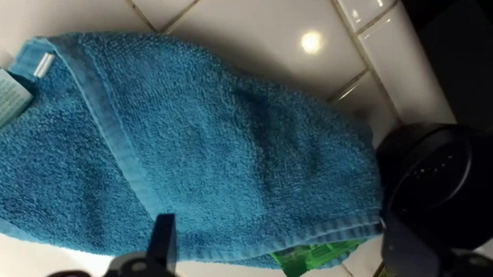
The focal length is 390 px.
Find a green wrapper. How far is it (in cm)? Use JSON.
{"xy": [316, 256], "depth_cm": 27.0}
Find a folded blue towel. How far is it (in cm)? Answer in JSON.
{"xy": [195, 145], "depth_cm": 23.5}
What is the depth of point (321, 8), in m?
0.254
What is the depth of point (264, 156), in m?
0.236
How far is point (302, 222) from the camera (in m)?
0.252
